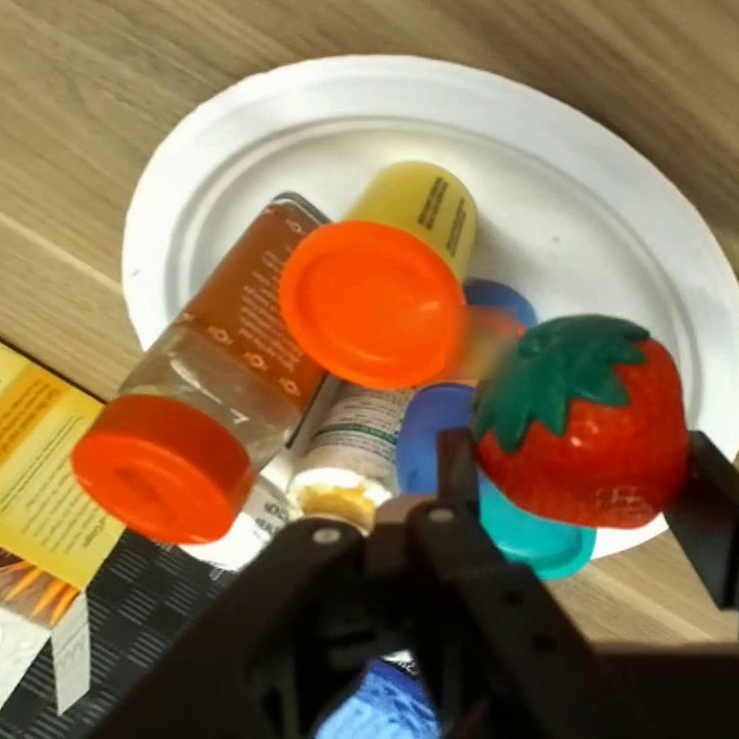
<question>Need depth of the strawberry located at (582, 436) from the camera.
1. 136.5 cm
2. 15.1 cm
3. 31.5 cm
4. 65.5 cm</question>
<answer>2</answer>
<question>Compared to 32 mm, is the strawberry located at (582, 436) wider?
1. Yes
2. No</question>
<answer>1</answer>
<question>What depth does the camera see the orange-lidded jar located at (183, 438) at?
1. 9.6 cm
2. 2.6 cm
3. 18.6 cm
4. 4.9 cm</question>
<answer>3</answer>
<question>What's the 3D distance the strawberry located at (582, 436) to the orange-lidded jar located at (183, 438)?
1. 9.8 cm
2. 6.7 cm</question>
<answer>1</answer>
